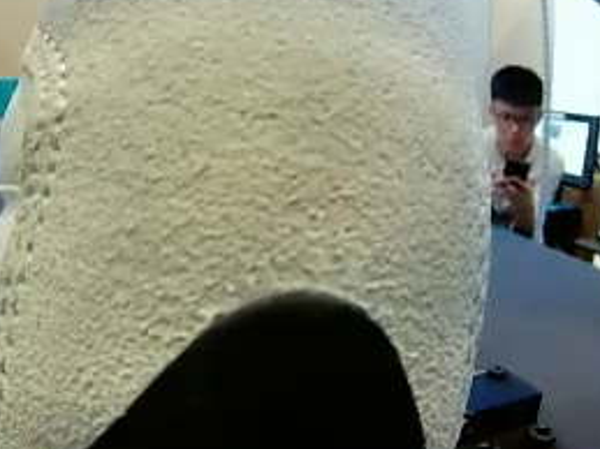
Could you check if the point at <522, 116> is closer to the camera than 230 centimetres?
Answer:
Yes
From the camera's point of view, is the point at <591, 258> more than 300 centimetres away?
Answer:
No
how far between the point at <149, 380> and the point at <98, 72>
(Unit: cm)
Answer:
3.6 centimetres
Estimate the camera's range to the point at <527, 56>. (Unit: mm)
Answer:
Around 2582 millimetres.
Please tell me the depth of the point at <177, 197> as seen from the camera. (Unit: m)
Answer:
About 0.052 metres from the camera.
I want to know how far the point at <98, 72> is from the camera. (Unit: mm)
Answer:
Estimated at 52 millimetres.
